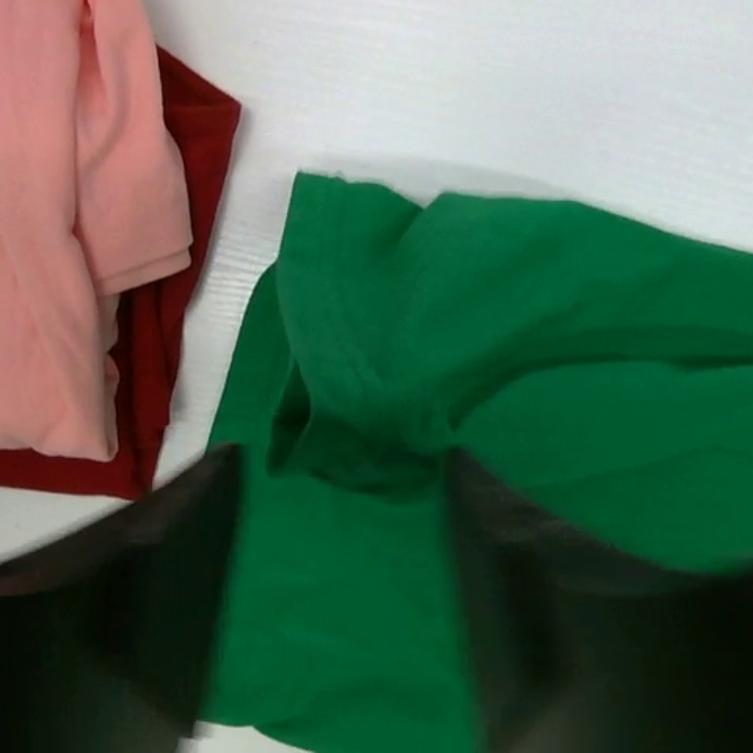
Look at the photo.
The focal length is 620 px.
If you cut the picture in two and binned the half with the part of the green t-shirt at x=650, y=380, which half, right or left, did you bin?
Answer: right
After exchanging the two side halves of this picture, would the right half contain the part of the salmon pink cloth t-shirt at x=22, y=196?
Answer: yes
